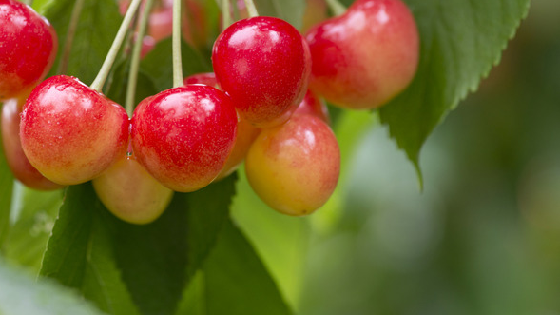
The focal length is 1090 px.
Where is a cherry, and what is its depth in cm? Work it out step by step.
Position in the image: (365, 52)
Endpoints: (325, 98), (405, 5)
Span in pixels = √((405 - 325)² + (98 - 5)²) = 123 px
Real span ≈ 2.6 cm
Distance = focal length · real span / span in pixels = 1090 · 2.6 / 123 = 23.0 cm
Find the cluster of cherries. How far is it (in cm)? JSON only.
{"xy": [193, 111], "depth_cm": 19.7}
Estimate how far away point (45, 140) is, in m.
0.199
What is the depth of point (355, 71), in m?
0.230
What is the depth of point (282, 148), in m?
0.215
